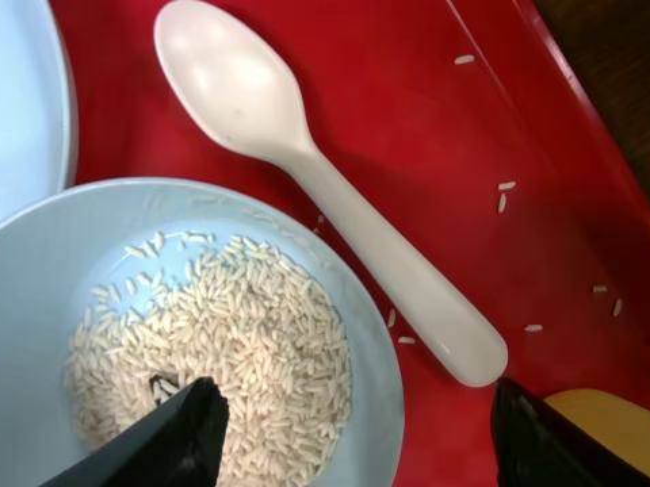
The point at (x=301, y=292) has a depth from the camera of 15 centimeters.
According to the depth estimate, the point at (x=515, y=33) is 13 centimeters from the camera.
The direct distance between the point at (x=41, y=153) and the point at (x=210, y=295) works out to 7 centimeters.
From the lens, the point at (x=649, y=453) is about 11 centimeters away.
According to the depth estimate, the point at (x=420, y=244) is 15 centimeters from the camera.
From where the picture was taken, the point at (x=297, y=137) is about 14 centimeters away.
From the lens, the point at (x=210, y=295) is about 15 centimeters away.
